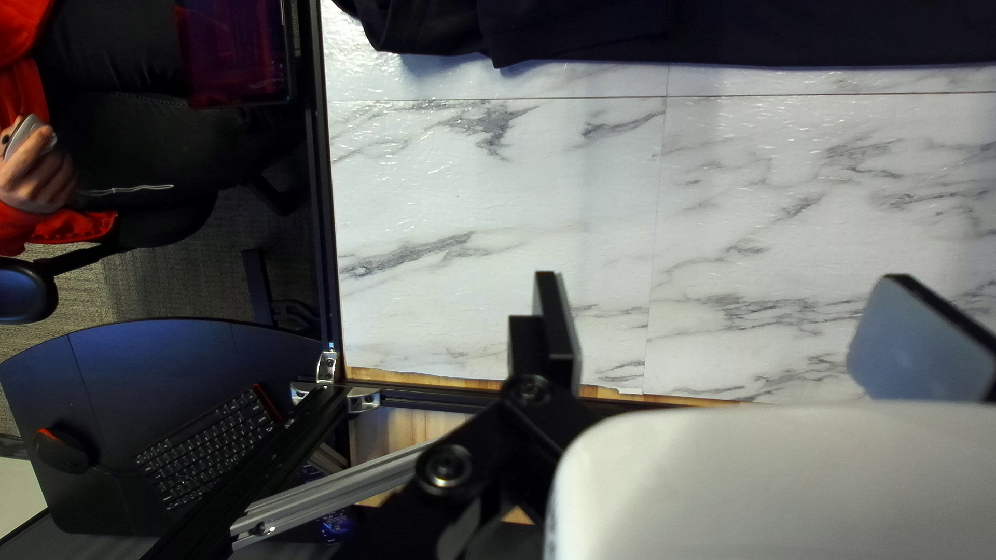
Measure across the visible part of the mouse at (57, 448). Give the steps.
True span ≈ 10.3 cm
Opposite edges: (34, 434), (89, 468)
Apparent span = √((89 − 34)² + (468 − 434)²) = 65 px
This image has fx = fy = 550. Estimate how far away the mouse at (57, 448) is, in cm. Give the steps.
Distance from the camera = focal length × true span / apparent span = 550 × 10.3 / 65 = 87.2 cm
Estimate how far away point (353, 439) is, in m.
0.61
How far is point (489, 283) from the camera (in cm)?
53.0
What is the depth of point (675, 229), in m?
0.49
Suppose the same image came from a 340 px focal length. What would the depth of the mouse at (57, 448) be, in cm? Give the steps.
Distance from the camera = focal length × true span / apparent span = 340 × 10.3 / 65 = 53.9 cm
